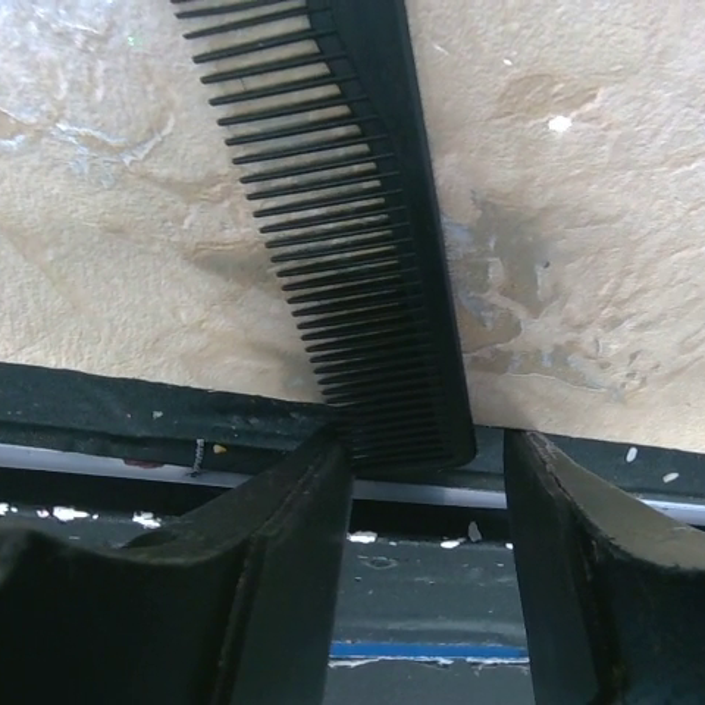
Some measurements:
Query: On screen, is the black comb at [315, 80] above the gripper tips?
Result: yes
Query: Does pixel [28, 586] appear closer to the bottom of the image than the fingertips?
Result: yes
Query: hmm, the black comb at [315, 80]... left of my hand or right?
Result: left
